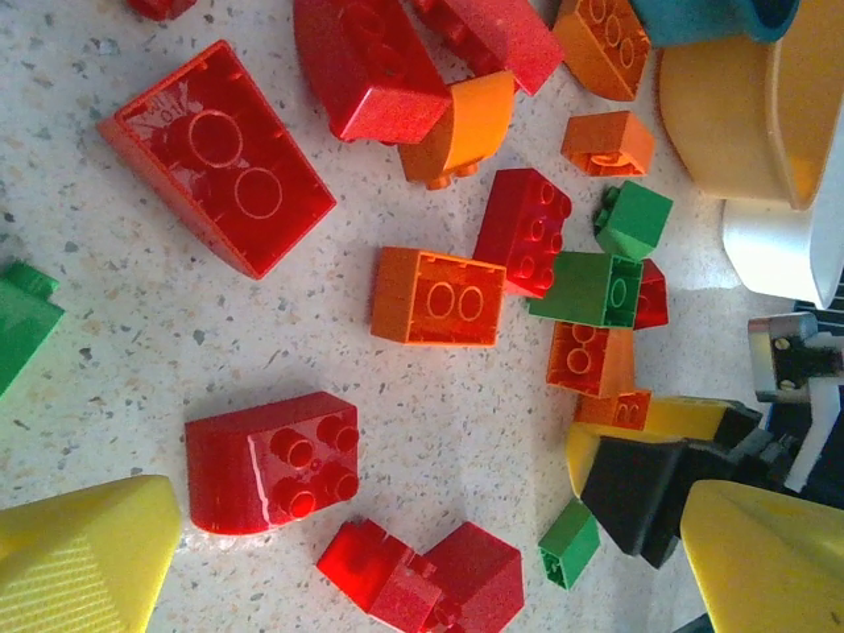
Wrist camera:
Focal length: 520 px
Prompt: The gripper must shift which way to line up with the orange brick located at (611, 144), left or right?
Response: I'd say right.

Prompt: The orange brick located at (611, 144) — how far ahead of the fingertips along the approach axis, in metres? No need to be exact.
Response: Approximately 0.18m.

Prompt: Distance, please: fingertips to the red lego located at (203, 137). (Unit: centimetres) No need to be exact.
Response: About 10cm from the red lego located at (203, 137).

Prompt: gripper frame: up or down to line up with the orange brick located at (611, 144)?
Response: You'd move up.

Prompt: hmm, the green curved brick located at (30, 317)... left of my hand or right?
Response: Left, no doubt.

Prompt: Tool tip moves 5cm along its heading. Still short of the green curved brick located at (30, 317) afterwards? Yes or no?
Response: No

